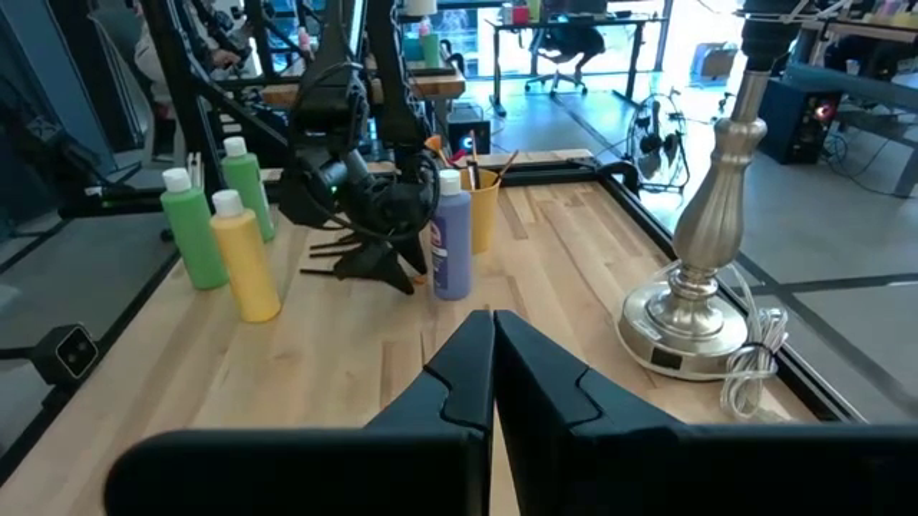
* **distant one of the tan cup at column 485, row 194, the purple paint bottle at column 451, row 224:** The tan cup.
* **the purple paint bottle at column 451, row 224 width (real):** 46 mm.
